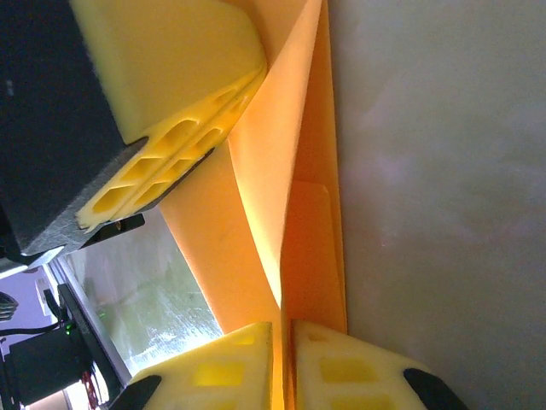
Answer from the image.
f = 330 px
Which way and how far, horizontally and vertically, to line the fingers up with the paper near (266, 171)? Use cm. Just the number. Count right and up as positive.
-0.4, +4.3
